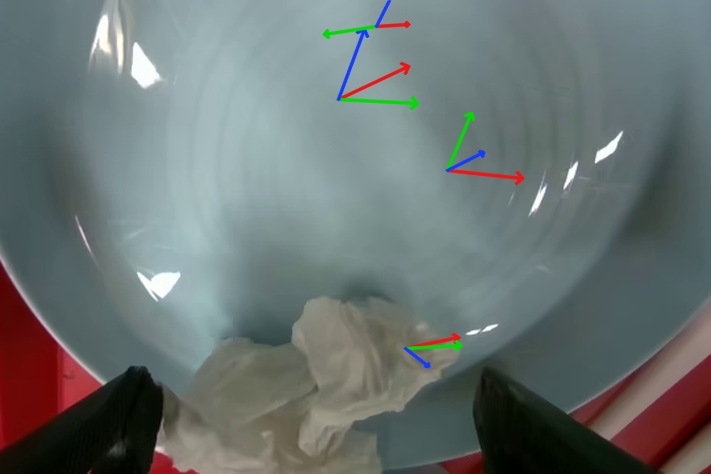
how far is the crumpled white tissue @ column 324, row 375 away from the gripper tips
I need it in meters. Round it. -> 0.01 meters.
